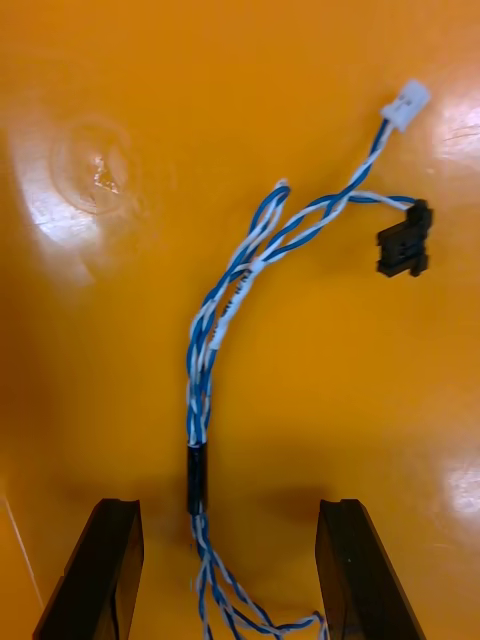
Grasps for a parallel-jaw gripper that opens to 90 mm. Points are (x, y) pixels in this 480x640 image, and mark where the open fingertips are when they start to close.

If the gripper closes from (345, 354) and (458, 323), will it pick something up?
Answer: No

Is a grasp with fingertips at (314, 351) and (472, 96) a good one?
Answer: Yes

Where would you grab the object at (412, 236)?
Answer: [[386, 324], [391, 137]]

